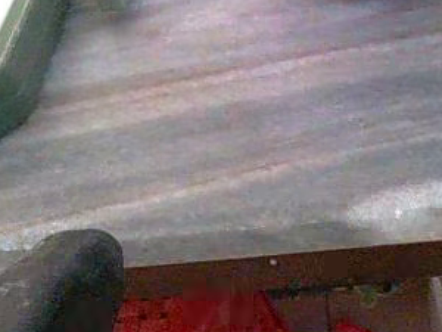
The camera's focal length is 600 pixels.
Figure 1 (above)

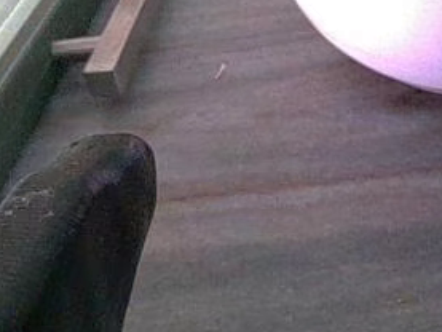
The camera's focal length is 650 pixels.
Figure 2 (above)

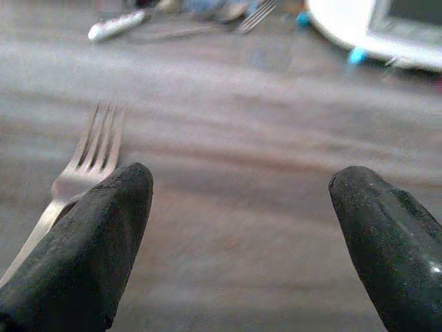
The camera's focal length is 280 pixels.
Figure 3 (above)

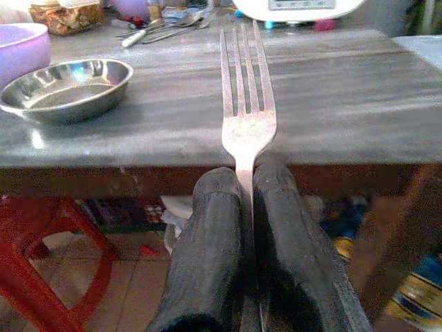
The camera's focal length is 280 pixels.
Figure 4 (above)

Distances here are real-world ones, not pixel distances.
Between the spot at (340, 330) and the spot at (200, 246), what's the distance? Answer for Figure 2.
approx. 4.7 cm

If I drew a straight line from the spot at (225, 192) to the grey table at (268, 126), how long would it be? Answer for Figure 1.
approx. 3.1 cm

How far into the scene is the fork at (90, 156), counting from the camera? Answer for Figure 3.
approx. 13.1 cm

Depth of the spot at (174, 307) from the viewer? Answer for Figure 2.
approx. 16.5 cm

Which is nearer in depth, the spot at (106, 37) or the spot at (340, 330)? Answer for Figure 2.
the spot at (340, 330)

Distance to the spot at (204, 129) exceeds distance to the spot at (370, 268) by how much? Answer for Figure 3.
approx. 8.3 cm

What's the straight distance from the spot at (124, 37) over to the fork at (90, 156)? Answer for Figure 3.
approx. 15.6 cm

